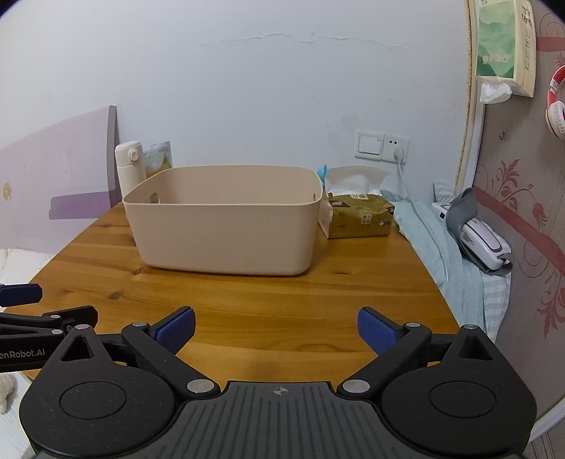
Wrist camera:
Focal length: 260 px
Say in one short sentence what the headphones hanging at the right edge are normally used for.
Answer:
They are normally used for listening to audio.
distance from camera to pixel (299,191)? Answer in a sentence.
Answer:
The distance from the camera to pixel (299,191) is 48.2 centimeters.
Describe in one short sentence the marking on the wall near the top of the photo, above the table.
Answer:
A thin, roughly horizontal crack runs across the wall.
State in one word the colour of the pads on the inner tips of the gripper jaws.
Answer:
Blue
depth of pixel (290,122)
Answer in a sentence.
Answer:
The depth of pixel (290,122) is 69.6 centimeters.
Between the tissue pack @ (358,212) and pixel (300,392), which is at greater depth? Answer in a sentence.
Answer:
Of the tissue pack @ (358,212) and pixel (300,392), the more remote from the camera is the tissue pack @ (358,212).
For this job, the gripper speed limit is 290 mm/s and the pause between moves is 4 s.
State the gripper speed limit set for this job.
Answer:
290 mm/s
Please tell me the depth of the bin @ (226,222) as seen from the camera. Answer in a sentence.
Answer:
The bin @ (226,222) appears at a camera distance of 31.6 centimeters.
